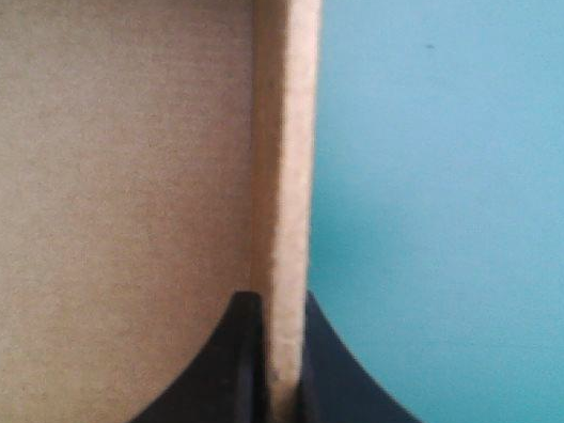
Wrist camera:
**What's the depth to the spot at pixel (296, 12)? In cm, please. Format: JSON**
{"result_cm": 7.5}

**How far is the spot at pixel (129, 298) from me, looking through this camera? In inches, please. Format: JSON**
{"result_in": 6.7}

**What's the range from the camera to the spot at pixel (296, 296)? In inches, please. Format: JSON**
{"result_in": 3.4}

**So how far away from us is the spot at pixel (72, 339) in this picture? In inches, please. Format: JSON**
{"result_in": 6.8}

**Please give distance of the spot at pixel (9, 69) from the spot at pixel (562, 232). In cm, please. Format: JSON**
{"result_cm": 19.1}

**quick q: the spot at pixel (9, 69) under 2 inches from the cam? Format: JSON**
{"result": false}

